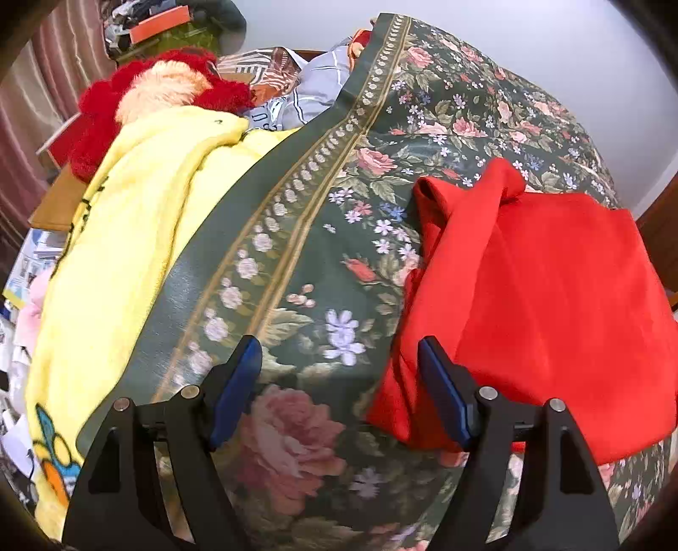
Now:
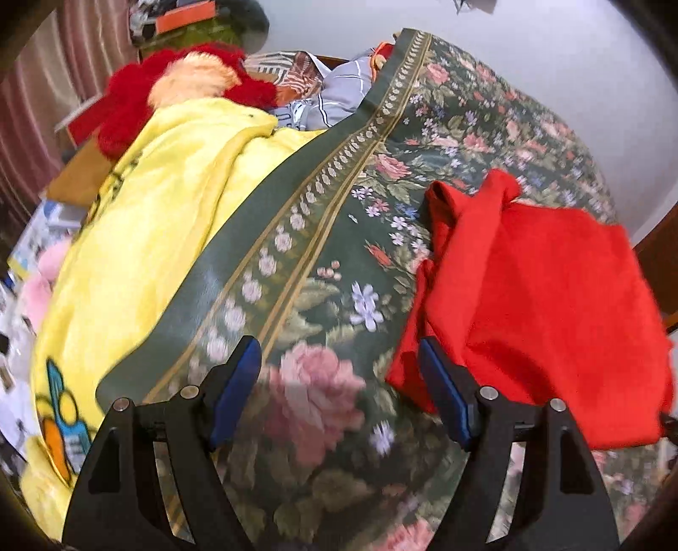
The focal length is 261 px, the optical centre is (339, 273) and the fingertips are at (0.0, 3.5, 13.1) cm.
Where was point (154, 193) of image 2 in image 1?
[119, 219]
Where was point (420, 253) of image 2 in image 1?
[409, 260]
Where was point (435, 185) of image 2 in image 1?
[422, 182]
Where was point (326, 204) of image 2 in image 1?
[299, 214]
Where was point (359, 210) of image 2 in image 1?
[337, 217]
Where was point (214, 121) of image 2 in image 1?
[176, 134]
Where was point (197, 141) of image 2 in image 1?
[157, 159]
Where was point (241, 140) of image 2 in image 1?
[199, 154]
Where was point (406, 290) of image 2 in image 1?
[392, 310]
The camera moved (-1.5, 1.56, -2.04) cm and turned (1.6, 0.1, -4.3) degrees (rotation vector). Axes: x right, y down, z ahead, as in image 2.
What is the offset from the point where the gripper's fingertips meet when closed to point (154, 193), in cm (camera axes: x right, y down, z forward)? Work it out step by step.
In image 1: (119, 219)
Lens distortion: too large to triangulate
Estimated depth ~ 14.5 cm
Right of the camera ~ -13.2 cm
Down from the camera ~ -5.7 cm
From the fingertips = (right, down, depth) - fingertips = (-13.2, -5.7, 14.5) - (0.0, 3.5, 13.1) = (-13.2, -9.2, 1.4) cm
If I closed now, would that point be between the fingertips? no
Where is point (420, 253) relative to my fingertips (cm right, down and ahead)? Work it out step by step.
In image 1: (409, 260)
Lens distortion: small
Without the rotation = (409, 260) rotated by (-1.6, -0.1, 4.3) degrees = (409, 273)
Shift in y = 273 - 253 = 20 px
Pixels from centre = 273 - 273 = 0 px
Depth = (focal length * move down - pixels from centre * move ahead) / shift = (261 * 1.56 - 0 * (-2.04)) / 20 = (407.16 - 0) / 20 = 407.16 / 20 = 20.4 cm
Right of the camera ~ 6.5 cm
Down from the camera ~ -1.7 cm
From the fingertips = (right, down, depth) - fingertips = (6.5, -1.7, 20.4) - (0.0, 3.5, 13.1) = (6.5, -5.2, 7.3) cm
If I closed now, would that point be between the fingertips? no
